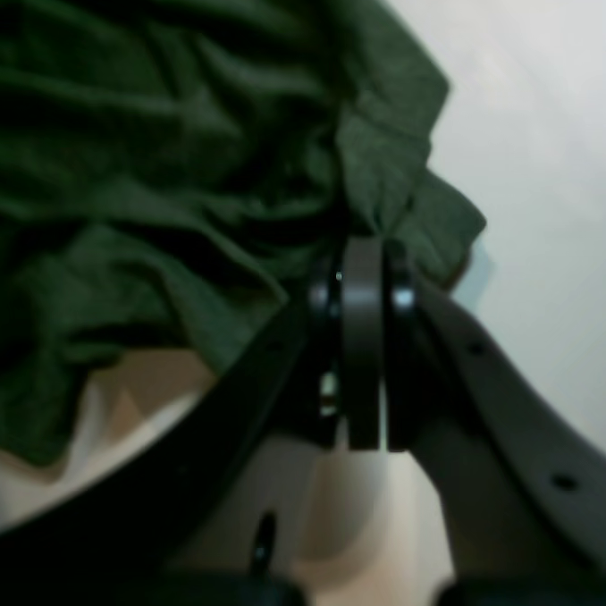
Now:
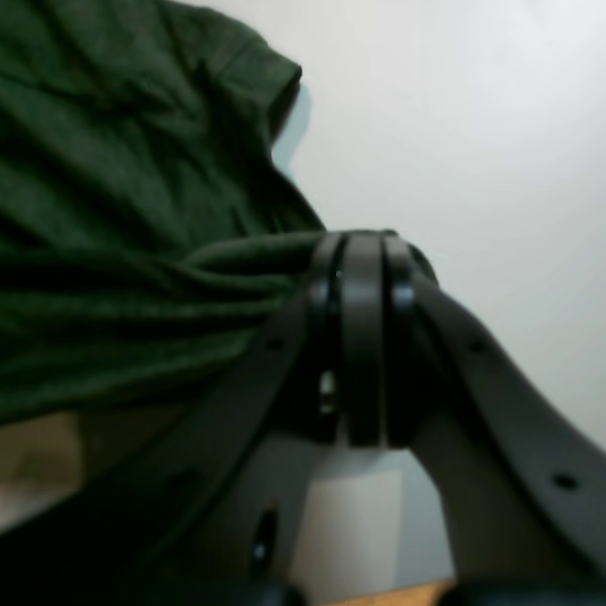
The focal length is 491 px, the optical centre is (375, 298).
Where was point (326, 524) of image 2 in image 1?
hidden
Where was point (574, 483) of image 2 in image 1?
on the gripper
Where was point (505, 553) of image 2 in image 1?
on the gripper
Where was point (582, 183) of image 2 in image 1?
out of view
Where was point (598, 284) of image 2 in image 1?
out of view
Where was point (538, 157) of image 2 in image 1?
out of view
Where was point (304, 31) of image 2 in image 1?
out of view
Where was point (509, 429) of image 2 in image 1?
on the gripper
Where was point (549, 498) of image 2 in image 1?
on the gripper
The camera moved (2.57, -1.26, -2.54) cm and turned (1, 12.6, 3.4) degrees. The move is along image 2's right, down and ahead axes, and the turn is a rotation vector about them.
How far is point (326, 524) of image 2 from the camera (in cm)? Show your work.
Same point in image 1: hidden, so can't triangulate
Depth: about 19.0 cm
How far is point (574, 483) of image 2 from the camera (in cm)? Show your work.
Same point in image 1: it moves with the camera, so can't triangulate
Depth: about 5.5 cm
